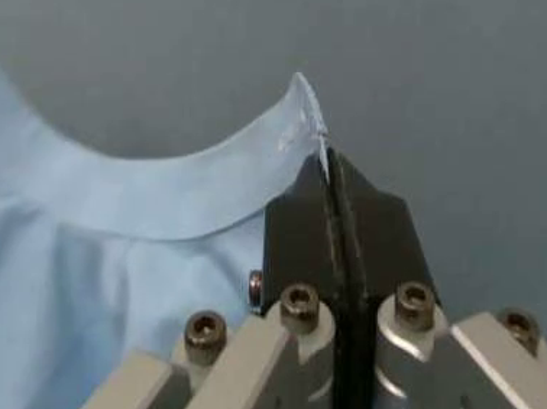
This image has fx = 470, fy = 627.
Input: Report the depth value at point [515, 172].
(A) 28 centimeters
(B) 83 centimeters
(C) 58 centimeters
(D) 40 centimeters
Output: (D)
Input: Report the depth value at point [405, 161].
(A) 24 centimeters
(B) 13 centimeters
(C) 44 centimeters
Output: (C)
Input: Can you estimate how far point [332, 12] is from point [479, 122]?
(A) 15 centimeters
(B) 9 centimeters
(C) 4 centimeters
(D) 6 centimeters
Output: (A)
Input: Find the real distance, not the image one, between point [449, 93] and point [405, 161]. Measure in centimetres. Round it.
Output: 6 centimeters
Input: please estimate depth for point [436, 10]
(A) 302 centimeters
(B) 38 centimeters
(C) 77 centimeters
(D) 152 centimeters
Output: (B)
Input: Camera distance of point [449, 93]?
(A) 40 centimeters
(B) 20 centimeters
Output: (A)
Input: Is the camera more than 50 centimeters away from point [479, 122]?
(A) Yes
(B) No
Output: (B)
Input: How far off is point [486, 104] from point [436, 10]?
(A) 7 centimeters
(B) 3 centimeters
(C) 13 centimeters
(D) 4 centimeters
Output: (A)
